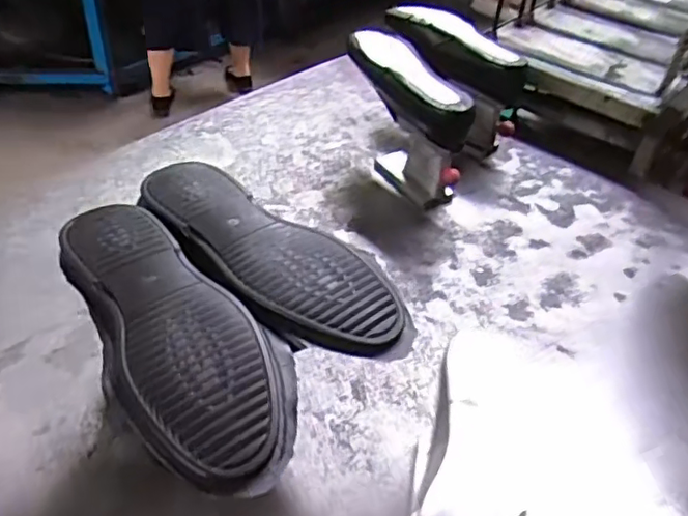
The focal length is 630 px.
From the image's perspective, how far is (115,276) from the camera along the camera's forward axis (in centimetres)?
53.3

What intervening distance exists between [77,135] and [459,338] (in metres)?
2.094

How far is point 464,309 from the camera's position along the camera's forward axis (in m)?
0.812

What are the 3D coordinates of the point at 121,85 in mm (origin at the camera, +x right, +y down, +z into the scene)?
(-903, -701, 2551)

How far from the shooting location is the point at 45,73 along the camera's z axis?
2.530 m

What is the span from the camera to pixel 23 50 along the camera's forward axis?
2.488 metres

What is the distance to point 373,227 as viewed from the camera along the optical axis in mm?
924

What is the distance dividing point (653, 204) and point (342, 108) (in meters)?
0.569

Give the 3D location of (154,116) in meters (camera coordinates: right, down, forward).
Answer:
(-0.742, -0.555, 2.466)

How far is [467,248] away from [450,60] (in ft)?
1.135

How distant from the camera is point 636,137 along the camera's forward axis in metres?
1.044

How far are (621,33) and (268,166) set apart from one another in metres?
0.835

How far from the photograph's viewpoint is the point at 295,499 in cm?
59.7

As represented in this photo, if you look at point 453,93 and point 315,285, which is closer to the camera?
point 315,285

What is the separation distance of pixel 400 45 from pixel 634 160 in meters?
0.461

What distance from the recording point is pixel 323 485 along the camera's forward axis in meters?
0.616

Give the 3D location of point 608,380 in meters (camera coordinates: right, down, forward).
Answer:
(0.311, 0.144, 0.737)

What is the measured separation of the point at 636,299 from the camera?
836 mm

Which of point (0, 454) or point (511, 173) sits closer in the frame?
point (0, 454)

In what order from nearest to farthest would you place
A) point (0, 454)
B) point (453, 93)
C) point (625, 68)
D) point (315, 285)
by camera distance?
point (315, 285) < point (0, 454) < point (453, 93) < point (625, 68)

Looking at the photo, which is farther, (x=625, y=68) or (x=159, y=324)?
(x=625, y=68)

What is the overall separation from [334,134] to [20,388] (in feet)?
2.135

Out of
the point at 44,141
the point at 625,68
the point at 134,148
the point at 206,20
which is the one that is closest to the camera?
the point at 134,148
